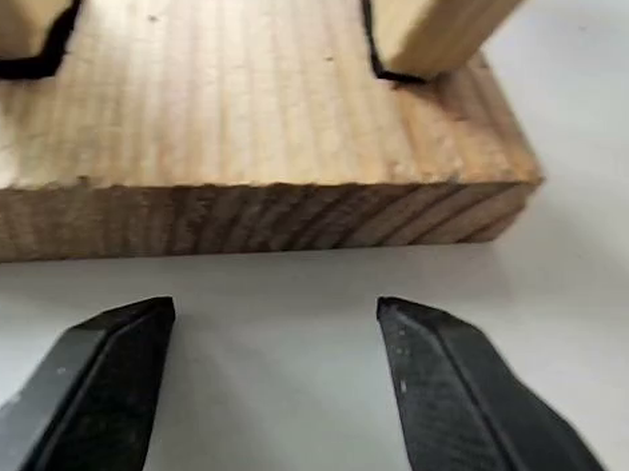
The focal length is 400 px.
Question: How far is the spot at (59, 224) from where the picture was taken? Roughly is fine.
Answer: 0.09 meters

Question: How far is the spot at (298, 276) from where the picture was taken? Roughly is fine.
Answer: 0.10 meters

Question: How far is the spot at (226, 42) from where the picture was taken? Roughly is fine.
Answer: 0.11 meters

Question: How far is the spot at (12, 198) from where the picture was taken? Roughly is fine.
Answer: 0.08 meters

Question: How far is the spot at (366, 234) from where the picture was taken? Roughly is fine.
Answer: 0.11 meters

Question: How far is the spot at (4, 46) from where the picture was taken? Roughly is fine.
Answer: 0.09 meters

